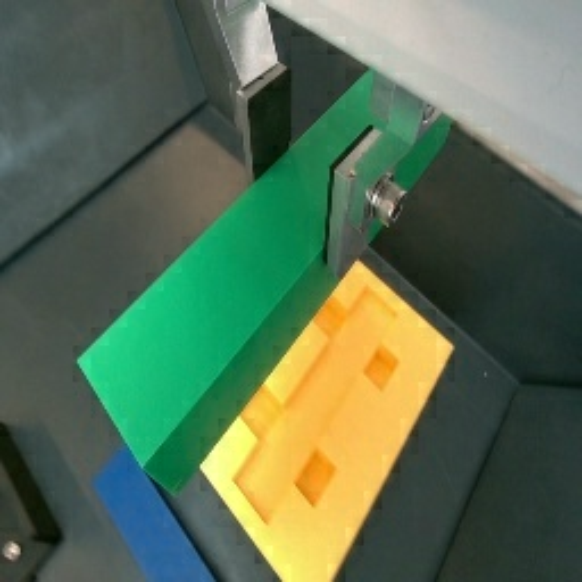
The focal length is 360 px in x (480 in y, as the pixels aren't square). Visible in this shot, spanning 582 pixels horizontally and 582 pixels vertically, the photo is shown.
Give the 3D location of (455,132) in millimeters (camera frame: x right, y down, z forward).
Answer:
(151, -104, 310)

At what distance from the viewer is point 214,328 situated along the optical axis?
0.413 ft

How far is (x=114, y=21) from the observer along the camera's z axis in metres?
0.483

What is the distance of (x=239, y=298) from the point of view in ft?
0.431

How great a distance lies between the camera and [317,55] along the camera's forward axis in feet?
1.269

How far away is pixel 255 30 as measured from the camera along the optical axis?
0.134 m

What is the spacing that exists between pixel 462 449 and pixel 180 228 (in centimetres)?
39.1

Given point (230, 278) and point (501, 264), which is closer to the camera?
point (230, 278)

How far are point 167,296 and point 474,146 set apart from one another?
0.943 feet

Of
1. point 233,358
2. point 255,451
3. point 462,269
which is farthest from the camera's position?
point 462,269

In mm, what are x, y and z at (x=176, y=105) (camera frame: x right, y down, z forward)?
(-169, -217, 550)

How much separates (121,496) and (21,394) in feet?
0.541

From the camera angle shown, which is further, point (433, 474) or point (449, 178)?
point (433, 474)

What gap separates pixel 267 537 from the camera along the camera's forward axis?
11.22 inches

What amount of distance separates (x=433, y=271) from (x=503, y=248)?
0.086 metres

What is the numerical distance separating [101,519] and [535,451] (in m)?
0.417

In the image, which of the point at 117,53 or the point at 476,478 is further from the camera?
the point at 117,53

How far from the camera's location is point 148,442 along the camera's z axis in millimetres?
110

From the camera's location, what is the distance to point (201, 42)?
0.513m

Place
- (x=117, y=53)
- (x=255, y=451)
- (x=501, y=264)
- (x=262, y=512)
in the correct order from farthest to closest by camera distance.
(x=117, y=53) > (x=501, y=264) > (x=255, y=451) > (x=262, y=512)

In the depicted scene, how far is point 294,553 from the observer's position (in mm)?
281

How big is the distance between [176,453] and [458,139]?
305 millimetres

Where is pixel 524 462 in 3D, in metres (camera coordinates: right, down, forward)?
(0.229, 0.124, 0.336)
